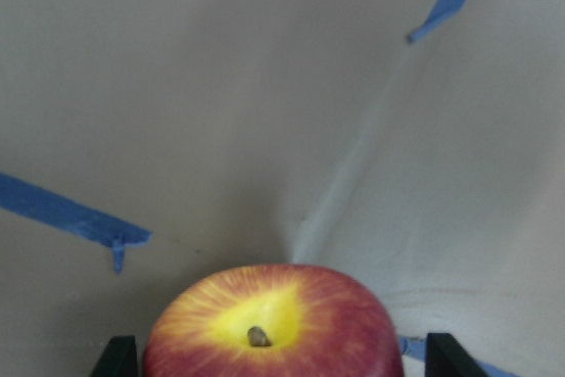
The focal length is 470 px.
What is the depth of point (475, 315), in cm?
20.6
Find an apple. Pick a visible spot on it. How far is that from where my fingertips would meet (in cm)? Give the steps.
Where the fingertips would meet: pixel (277, 344), depth ~ 16.0 cm
Apple: pixel (275, 352), depth ~ 12.1 cm
Ahead = object depth - fingertip depth = 12.1 - 16.0 = -3.9 cm
Right of the fingertips ~ -0.4 cm
Down from the fingertips ~ -1.2 cm
Total distance = sqrt(ahead**2 + right**2 + down**2) = sqrt((-3.9)**2 + (-0.4)**2 + (-1.2)**2) = 4.1 cm
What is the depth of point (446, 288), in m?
0.197
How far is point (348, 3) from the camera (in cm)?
15.2
